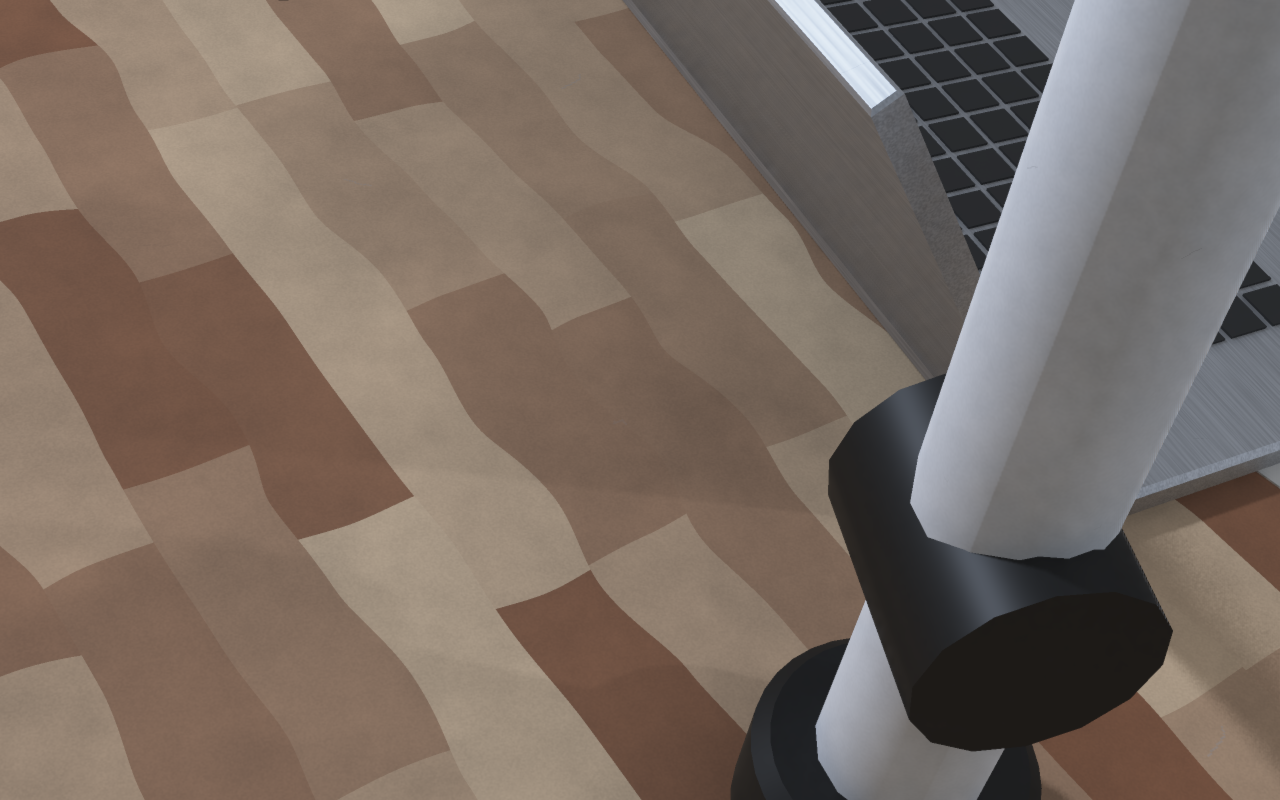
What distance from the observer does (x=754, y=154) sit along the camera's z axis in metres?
0.628

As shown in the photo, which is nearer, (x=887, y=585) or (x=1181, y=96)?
(x=1181, y=96)

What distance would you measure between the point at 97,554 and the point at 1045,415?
0.900 ft

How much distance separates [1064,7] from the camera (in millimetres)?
717

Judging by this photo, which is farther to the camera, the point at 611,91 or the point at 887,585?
the point at 611,91

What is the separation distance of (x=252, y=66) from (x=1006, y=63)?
28.7cm

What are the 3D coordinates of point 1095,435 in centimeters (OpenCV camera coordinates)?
(8.2, 0.6, 31.3)

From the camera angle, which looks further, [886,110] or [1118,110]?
[886,110]

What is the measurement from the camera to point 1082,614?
33.9 cm

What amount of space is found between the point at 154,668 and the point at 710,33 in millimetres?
234

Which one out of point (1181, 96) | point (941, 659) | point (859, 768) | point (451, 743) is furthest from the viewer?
point (451, 743)

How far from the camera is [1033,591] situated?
33.4cm

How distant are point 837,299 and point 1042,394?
0.927 feet

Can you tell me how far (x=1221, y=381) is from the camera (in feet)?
1.875

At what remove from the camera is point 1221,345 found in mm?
584

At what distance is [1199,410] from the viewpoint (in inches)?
22.06

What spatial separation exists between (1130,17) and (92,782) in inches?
11.98

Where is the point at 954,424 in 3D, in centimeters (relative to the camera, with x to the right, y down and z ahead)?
(6.0, 0.5, 33.3)

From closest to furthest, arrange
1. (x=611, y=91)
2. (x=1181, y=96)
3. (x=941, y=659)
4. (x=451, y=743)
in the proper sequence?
(x=1181, y=96), (x=941, y=659), (x=451, y=743), (x=611, y=91)

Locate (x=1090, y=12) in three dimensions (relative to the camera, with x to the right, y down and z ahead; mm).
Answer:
(69, -60, 269)

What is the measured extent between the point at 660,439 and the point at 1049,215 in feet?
0.837

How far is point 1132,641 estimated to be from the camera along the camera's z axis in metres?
0.350

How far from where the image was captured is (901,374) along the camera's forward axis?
57.0 cm
